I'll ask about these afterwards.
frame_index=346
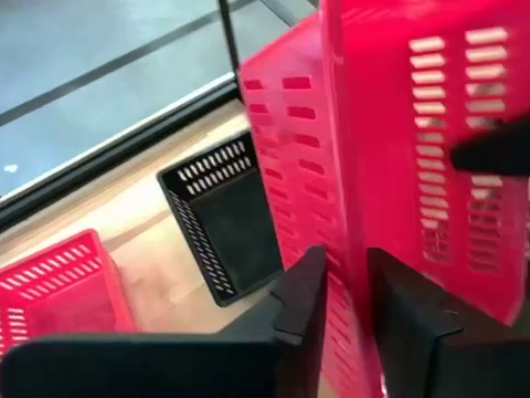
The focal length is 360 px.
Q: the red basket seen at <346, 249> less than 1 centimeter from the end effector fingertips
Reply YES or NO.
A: NO
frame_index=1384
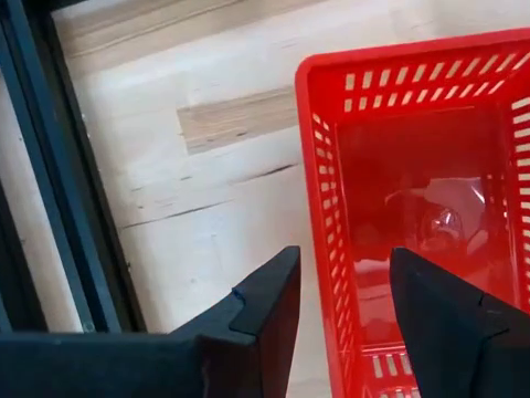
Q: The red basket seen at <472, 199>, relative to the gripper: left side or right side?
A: right
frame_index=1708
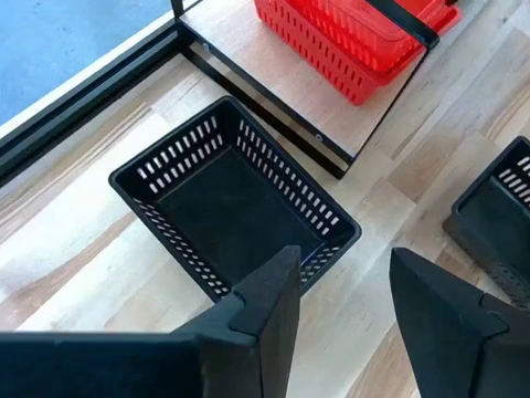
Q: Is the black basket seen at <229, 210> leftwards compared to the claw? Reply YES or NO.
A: YES
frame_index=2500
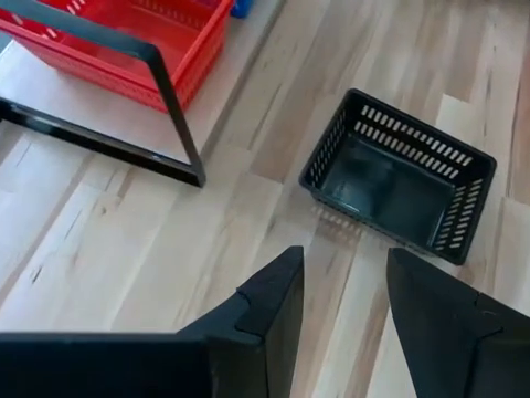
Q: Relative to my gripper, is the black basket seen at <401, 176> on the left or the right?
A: right
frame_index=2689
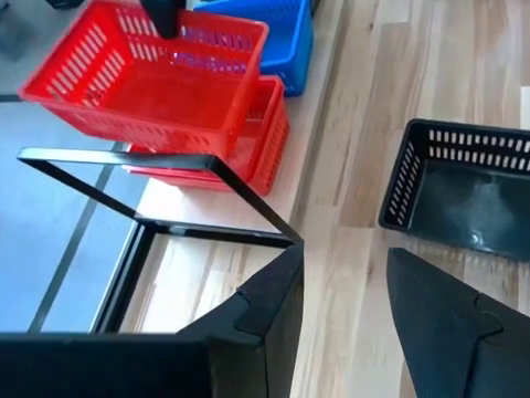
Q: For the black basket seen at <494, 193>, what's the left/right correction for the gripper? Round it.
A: right 16 centimeters
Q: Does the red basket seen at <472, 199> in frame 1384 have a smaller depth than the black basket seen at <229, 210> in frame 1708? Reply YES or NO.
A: YES
